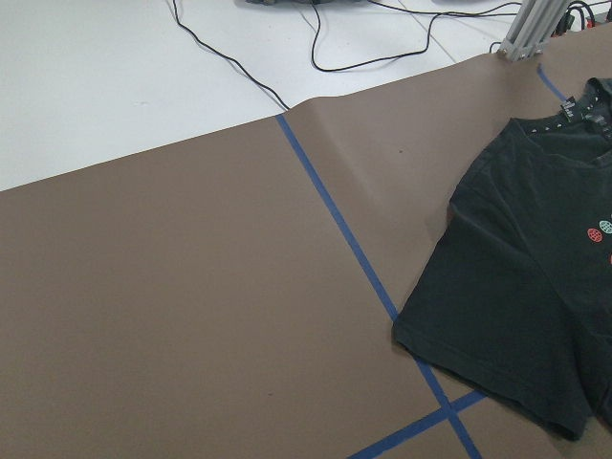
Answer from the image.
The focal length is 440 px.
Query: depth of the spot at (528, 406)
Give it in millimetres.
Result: 411
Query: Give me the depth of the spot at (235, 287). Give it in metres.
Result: 0.455
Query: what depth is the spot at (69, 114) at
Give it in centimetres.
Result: 69.5
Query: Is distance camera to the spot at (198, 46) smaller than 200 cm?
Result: Yep.
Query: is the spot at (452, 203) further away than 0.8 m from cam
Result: Nope.
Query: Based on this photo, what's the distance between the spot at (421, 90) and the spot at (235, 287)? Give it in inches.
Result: 15.2
